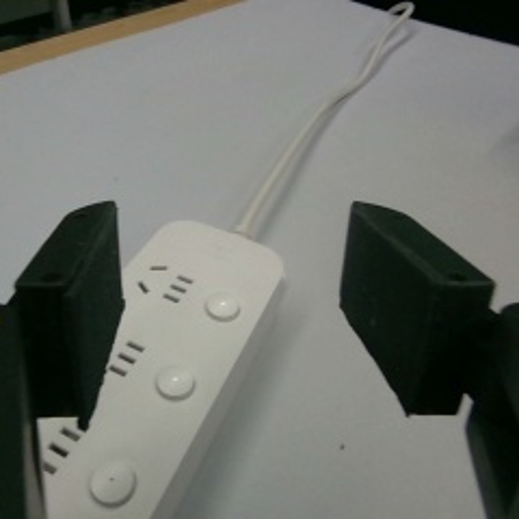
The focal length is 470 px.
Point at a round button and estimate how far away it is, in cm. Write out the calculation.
Position in the image: (113, 481)
Edge pixels: (91, 483), (135, 483)
Size in the image = 135 − 91 = 44 px
True size ≈ 1.4 cm
Distance = focal length × true size / size in the image = 470 × 1.4 / 44 = 15.0 cm
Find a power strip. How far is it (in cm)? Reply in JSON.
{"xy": [202, 277], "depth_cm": 21.9}
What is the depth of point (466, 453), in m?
0.19
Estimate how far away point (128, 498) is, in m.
0.15
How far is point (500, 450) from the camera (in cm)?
6.9
